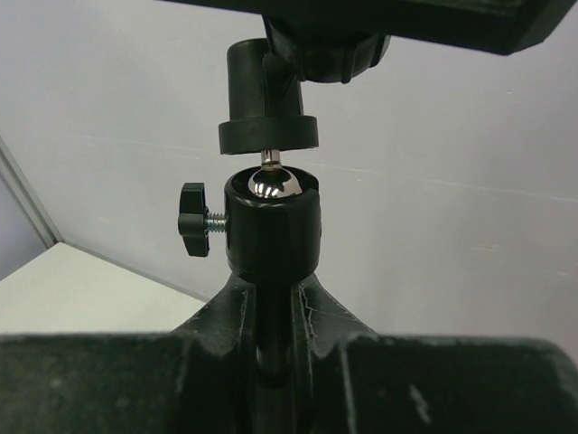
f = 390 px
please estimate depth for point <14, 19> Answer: approx. 45.4 cm
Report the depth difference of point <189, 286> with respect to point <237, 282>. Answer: approx. 47.6 cm
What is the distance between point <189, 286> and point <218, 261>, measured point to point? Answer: approx. 10.4 cm
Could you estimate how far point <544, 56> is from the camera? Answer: approx. 21.7 cm
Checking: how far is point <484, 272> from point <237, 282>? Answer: approx. 26.3 cm
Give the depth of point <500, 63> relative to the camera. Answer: approx. 22.9 cm
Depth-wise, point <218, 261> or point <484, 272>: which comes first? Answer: point <484, 272>
